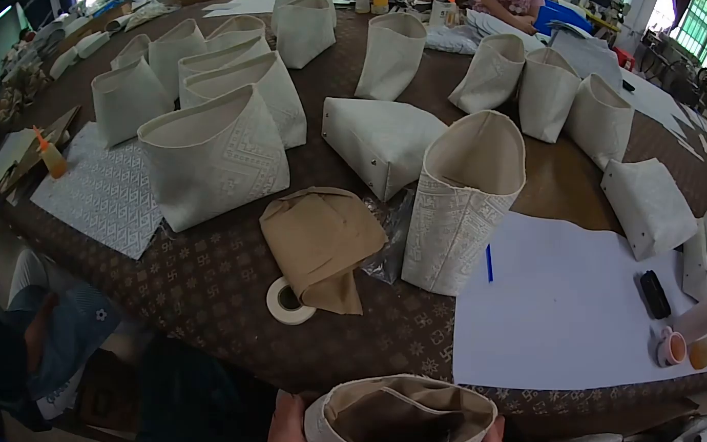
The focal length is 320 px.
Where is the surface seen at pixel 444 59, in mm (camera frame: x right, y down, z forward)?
(304, -570, 968)

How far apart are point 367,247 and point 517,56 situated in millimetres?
713

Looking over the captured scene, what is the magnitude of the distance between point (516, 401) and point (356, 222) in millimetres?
366

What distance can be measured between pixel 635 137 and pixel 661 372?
34.15 inches

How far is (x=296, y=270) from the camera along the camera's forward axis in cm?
44.3

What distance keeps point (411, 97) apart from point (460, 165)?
323mm

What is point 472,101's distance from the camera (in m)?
0.734

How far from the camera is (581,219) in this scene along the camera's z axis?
21.79 inches

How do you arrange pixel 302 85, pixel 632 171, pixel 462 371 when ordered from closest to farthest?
pixel 462 371
pixel 632 171
pixel 302 85

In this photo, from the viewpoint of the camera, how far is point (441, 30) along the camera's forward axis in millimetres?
1025

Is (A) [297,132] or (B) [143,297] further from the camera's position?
(A) [297,132]

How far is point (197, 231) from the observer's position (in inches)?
20.70

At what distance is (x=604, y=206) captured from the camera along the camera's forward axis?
573 millimetres

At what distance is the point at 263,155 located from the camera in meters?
0.486

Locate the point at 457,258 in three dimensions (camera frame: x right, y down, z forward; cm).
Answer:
(13.2, 4.8, 38.5)

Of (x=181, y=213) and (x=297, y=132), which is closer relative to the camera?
(x=181, y=213)

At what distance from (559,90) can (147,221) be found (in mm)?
964

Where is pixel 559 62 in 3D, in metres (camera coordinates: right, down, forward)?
(0.556, -0.451, 0.657)

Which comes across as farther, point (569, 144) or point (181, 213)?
point (569, 144)

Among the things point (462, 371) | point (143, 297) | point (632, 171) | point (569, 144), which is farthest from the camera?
point (569, 144)

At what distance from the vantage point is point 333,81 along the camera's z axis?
0.820m

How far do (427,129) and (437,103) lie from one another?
0.254 m

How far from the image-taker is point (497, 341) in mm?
414
